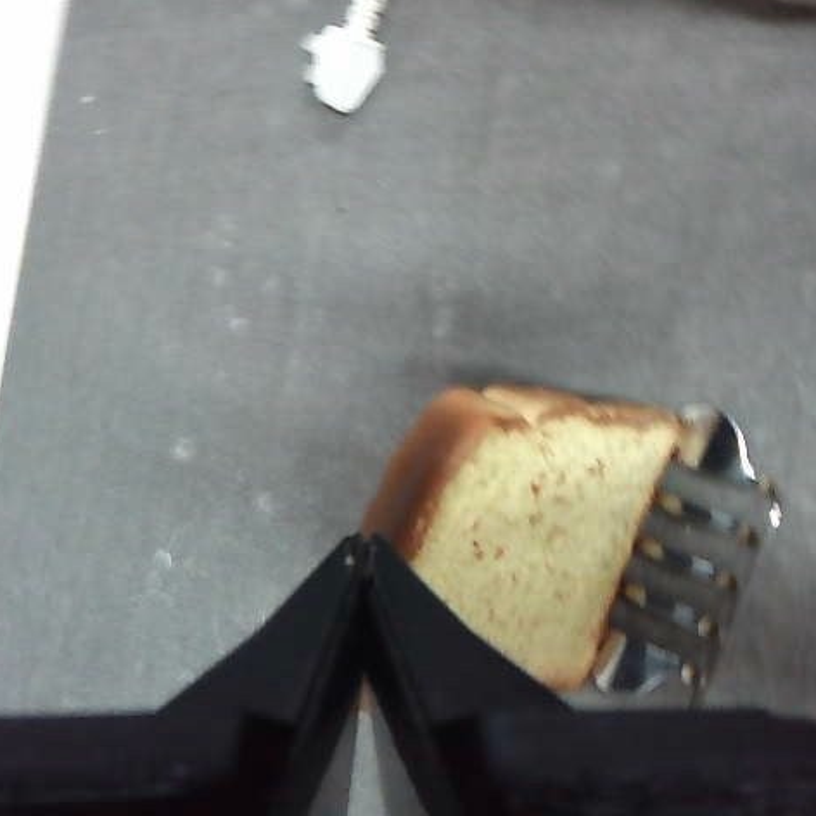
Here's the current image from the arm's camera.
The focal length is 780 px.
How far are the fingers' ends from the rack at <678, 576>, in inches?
8.2in
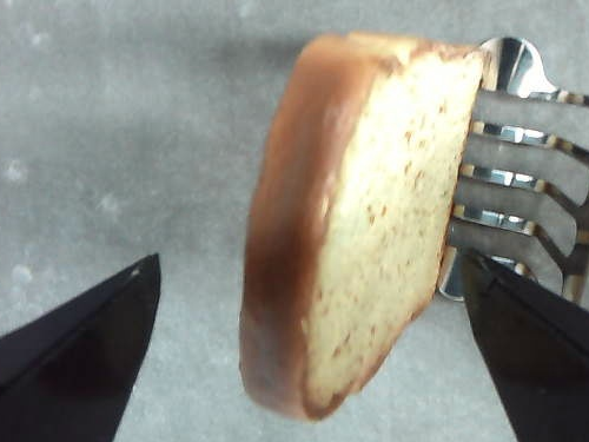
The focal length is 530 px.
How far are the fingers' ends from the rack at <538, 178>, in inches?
5.5in
